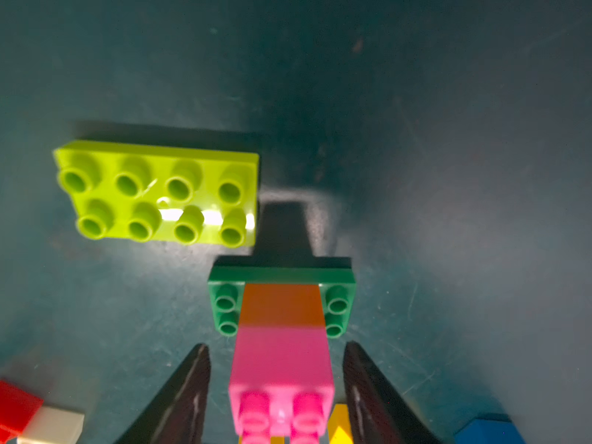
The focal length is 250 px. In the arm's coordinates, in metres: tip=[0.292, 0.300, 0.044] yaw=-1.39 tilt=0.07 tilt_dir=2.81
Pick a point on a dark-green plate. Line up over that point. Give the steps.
Dark-green plate: pixel (225, 303)
Going straight down, the gripper lands at: (271, 360)
Gap right in the image ≈ -0.020 m
Gap up in the image ≈ 0.006 m
Image right, in the arm's axes = (cos(yaw), sin(yaw)) = (cos(-1.39), sin(-1.39)) = (0.180, -0.984)
Image up, in the arm's axes = (-sin(yaw), cos(yaw)) = (0.984, 0.180)
Move = gap right · image right + gap up · image up = -0.020 · (0.180, -0.984) + 0.006 · (0.984, 0.180) = (0.002, 0.021) m
Target = tip + move = (0.292, 0.300) + (0.002, 0.021) = (0.294, 0.321) m
Length of the move = √(0.002² + 0.021²) = 0.021 m
Lined up to begin with (within 0.02 m)? 0.021 ≥ 0.02, so no
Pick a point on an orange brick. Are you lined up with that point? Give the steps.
Orange brick: pixel (282, 303)
Going straight down, the gripper lands at: (271, 360)
Gap right in the image ≈ 0.004 m
Gap up in the image ≈ 0.017 m
Image right, in the arm's axes = (cos(yaw), sin(yaw)) = (cos(-1.39), sin(-1.39)) = (0.180, -0.984)
Image up, in the arm's axes = (-sin(yaw), cos(yaw)) = (0.984, 0.180)
Move = gap right · image right + gap up · image up = 0.004 · (0.180, -0.984) + 0.017 · (0.984, 0.180) = (0.017, -0.001) m
Target = tip + move = (0.292, 0.300) + (0.017, -0.001) = (0.309, 0.299) m
Length of the move = √(0.017² + (-0.001)²) = 0.017 m
Lined up (within 0.02 m)? 0.017 < 0.02, so yes
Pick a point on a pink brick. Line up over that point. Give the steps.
Pink brick: pixel (281, 369)
Going straight down, the gripper lands at: (271, 360)
Gap right in the image ≈ 0.004 m
Gap up in the image ≈ 0.015 m (measured parallel to the ground, though from here the point appears below the landing spot)
Image right, in the arm's axes = (cos(yaw), sin(yaw)) = (cos(-1.39), sin(-1.39)) = (0.180, -0.984)
Image up, in the arm's axes = (-sin(yaw), cos(yaw)) = (0.984, 0.180)
Move = gap right · image right + gap up · image up = 0.004 · (0.180, -0.984) + 0.015 · (0.984, 0.180) = (0.015, -0.001) m
Target = tip + move = (0.292, 0.300) + (0.015, -0.001) = (0.307, 0.299) m
Length of the move = √(0.015² + (-0.001)²) = 0.015 m
Lined up to begin with (within 0.02 m)? 0.015 < 0.02, so yes
